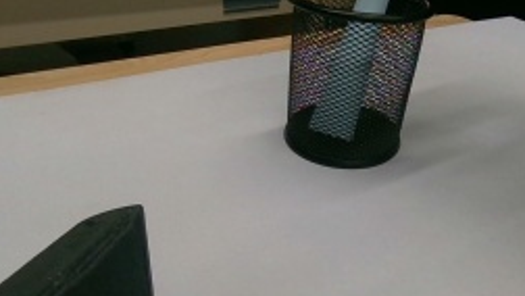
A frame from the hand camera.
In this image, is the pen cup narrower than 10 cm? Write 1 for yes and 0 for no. 1
